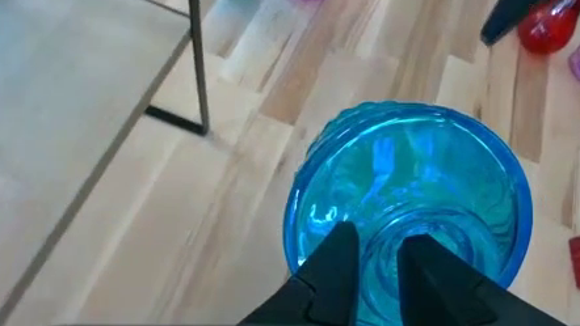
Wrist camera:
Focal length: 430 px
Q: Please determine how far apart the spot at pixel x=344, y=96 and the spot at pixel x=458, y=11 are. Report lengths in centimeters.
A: 21.9
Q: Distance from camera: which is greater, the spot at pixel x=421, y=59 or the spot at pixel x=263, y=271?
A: spot at pixel x=421, y=59
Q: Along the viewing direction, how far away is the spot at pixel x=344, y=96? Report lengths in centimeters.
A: 44.9
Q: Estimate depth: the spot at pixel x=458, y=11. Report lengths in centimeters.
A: 52.9
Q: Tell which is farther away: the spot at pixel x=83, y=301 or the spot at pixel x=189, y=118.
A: spot at pixel x=189, y=118
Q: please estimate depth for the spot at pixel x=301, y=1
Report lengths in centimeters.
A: 49.8
